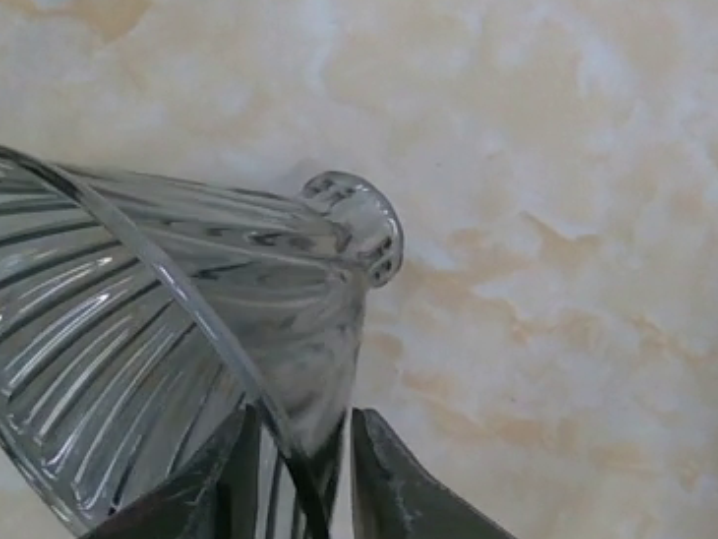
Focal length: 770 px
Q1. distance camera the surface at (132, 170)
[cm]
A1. 19.2 cm

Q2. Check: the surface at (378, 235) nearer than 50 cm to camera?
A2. yes

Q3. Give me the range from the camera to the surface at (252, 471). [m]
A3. 0.140 m

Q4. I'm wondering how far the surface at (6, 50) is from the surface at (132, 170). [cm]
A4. 4.0 cm

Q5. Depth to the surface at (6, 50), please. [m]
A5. 0.184 m

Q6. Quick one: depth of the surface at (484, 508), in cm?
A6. 21.9 cm

